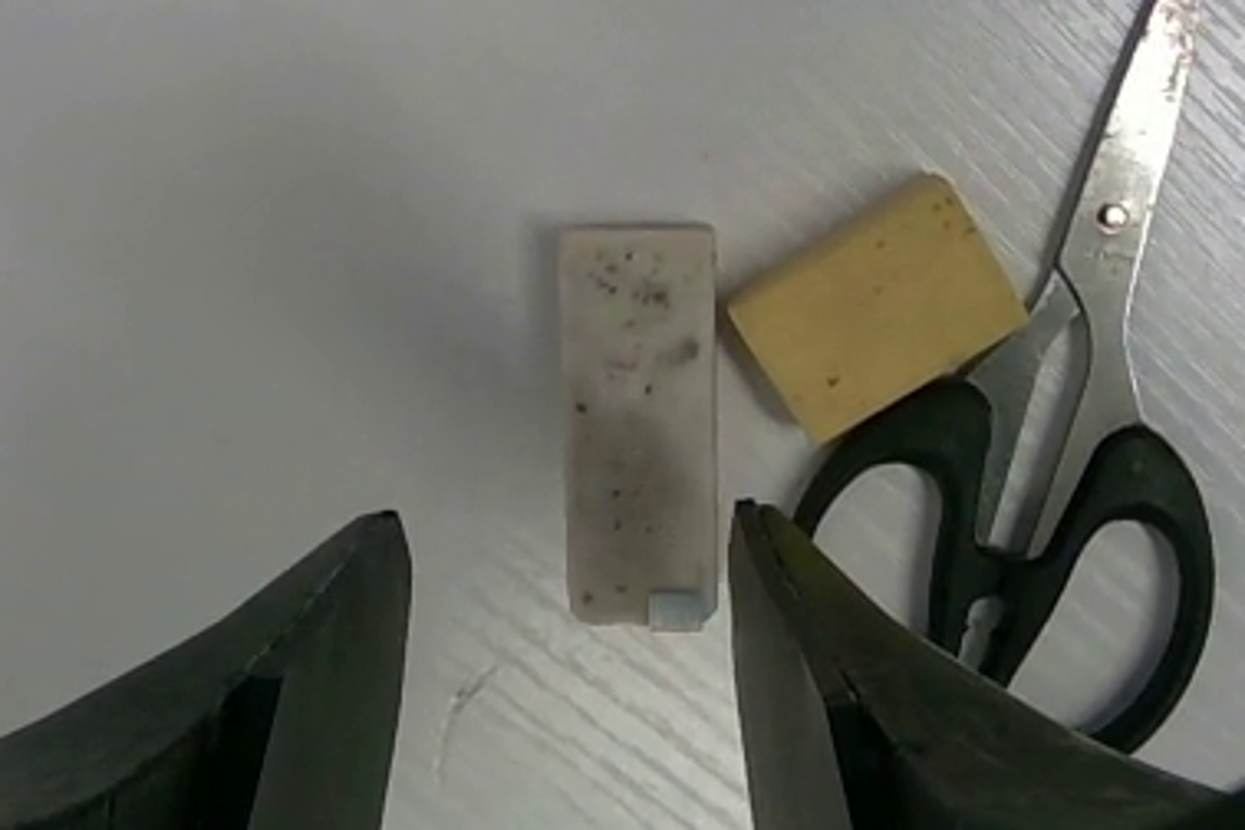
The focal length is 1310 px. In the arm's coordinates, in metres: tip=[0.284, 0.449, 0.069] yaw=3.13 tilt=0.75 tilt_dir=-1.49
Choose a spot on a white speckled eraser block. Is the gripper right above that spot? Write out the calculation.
White speckled eraser block: pixel (640, 284)
Where the gripper would land: (594, 478)
Gap right in the image ≈ 0.006 m
Gap up in the image ≈ 0.026 m
Image right, in the arm's axes = (cos(yaw), sin(yaw)) = (cos(3.13), sin(3.13)) = (-1.000, 0.012)
Image up, in the arm's axes = (-sin(yaw), cos(yaw)) = (-0.012, -1.000)
Move = gap right × image right + gap up × image up = 0.006 × (-1.000, 0.012) + 0.026 × (-0.012, -1.000) = (-0.006, -0.026) m
New position = tip + move = (0.284, 0.449) + (-0.006, -0.026) = (0.278, 0.423) m
Distance to move = √((-0.006)² + (-0.026)²) = 0.027 m
Lined up (within 0.02 m)? 0.027 ≥ 0.02, so no
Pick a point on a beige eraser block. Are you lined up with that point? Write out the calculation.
Beige eraser block: pixel (904, 294)
Where the gripper would land: (594, 478)
Gap right in the image ≈ 0.040 m
Gap up in the image ≈ 0.025 m
Image right, in the arm's axes = (cos(yaw), sin(yaw)) = (cos(3.13), sin(3.13)) = (-1.000, 0.012)
Image up, in the arm's axes = (-sin(yaw), cos(yaw)) = (-0.012, -1.000)
Move = gap right × image right + gap up × image up = 0.040 × (-1.000, 0.012) + 0.025 × (-0.012, -1.000) = (-0.040, -0.025) m
New position = tip + move = (0.284, 0.449) + (-0.040, -0.025) = (0.244, 0.424) m
Distance to move = √((-0.040)² + (-0.025)²) = 0.047 m
Lined up (within 0.02 m)? 0.047 ≥ 0.02, so no
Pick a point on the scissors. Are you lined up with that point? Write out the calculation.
Scissors: pixel (953, 433)
Where the gripper would land: (594, 478)
Gap right in the image ≈ 0.048 m
Gap up in the image ≈ 0.007 m
Image right, in the arm's axes = (cos(yaw), sin(yaw)) = (cos(3.13), sin(3.13)) = (-1.000, 0.012)
Image up, in the arm's axes = (-sin(yaw), cos(yaw)) = (-0.012, -1.000)
Move = gap right × image right + gap up × image up = 0.048 × (-1.000, 0.012) + 0.007 × (-0.012, -1.000) = (-0.048, -0.006) m
New position = tip + move = (0.284, 0.449) + (-0.048, -0.006) = (0.236, 0.443) m
Distance to move = √((-0.048)² + (-0.006)²) = 0.048 m
Lined up (within 0.02 m)? 0.048 ≥ 0.02, so no
